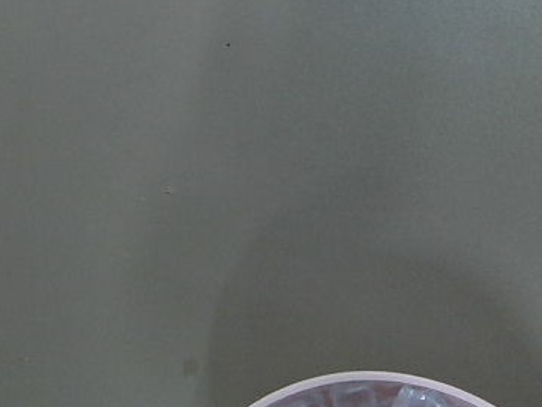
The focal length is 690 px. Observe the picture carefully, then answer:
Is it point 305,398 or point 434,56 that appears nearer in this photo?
point 305,398

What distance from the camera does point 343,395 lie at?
0.347 metres

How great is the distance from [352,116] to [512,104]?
0.296 ft

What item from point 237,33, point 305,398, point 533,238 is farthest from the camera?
point 237,33

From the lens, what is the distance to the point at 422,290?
395mm

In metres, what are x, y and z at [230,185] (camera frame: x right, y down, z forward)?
(-0.024, -0.011, 0.412)

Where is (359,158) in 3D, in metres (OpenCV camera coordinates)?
(0.051, -0.026, 0.403)

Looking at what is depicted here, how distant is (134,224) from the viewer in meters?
0.417

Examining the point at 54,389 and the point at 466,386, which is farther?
the point at 54,389

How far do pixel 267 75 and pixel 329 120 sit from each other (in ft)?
0.150

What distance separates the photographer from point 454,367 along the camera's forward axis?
391 millimetres

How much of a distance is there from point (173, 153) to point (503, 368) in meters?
0.224

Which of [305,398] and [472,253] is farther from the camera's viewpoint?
[472,253]

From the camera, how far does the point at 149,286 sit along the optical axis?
1.360 feet

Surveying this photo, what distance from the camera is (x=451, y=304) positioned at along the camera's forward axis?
15.48 inches

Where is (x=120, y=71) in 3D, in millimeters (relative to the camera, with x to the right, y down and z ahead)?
(-92, -81, 423)

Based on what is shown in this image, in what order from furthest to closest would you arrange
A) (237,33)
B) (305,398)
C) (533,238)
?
(237,33) > (533,238) > (305,398)

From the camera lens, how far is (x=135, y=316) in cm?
41.5

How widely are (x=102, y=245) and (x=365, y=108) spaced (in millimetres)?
177

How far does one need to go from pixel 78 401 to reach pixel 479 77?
302mm

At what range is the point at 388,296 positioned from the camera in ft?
1.304

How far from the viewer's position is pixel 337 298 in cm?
40.1

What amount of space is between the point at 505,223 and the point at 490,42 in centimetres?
10.3
